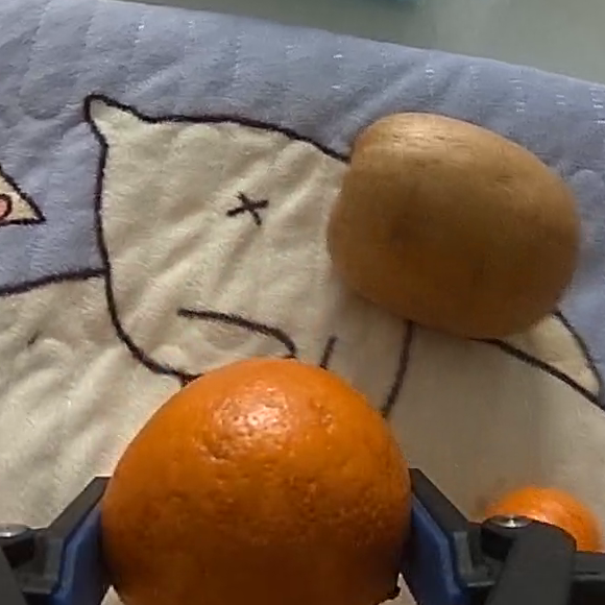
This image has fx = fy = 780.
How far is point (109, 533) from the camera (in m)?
0.12
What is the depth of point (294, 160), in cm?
22.3
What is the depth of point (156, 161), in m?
0.21
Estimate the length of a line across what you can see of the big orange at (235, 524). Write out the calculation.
Real size ≈ 5.0 cm
Edges: (114, 585), (397, 444)
Size in the image = √((397 - 114)² + (585 - 444)²) = 316 px
